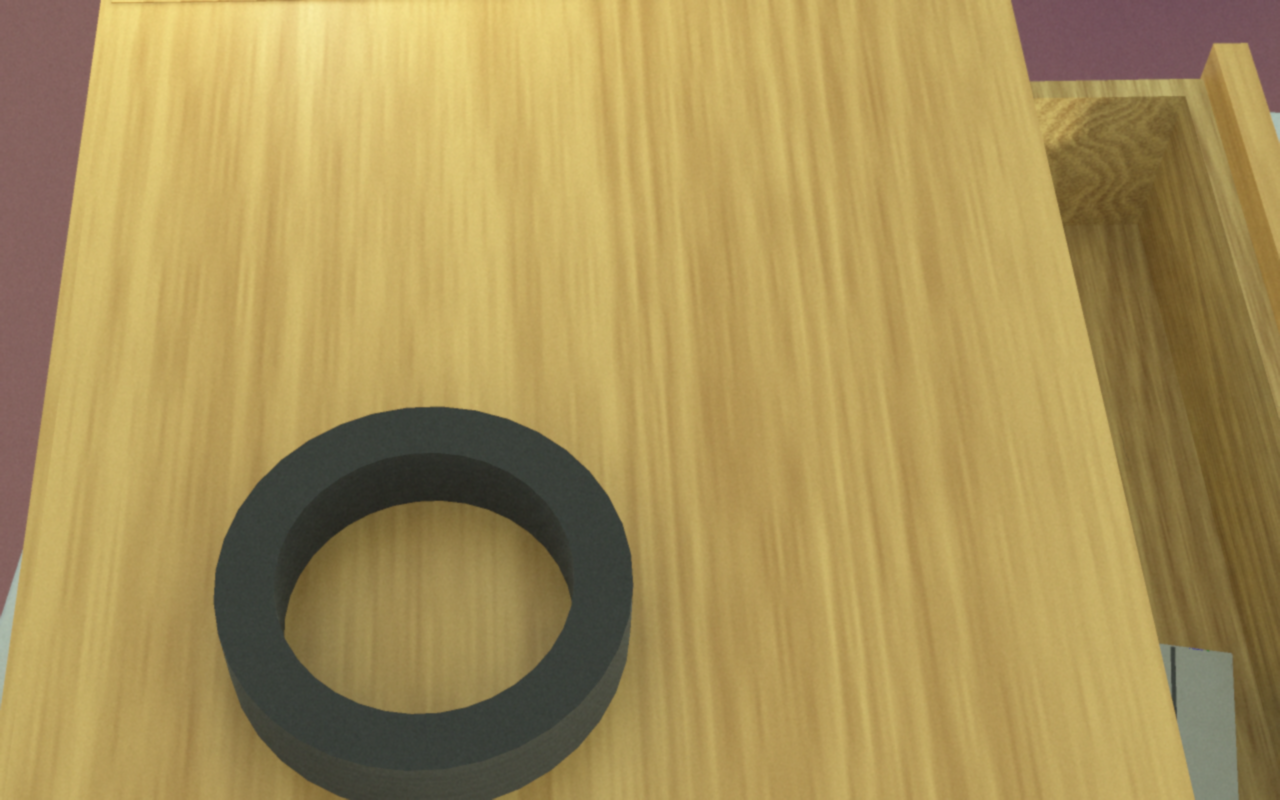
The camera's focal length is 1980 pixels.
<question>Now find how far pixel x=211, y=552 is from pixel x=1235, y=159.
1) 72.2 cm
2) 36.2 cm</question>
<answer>2)</answer>
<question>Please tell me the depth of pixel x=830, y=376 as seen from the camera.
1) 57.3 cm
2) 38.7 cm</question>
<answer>1)</answer>
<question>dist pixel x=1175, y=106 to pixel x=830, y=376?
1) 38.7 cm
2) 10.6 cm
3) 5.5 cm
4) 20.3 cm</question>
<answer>4)</answer>
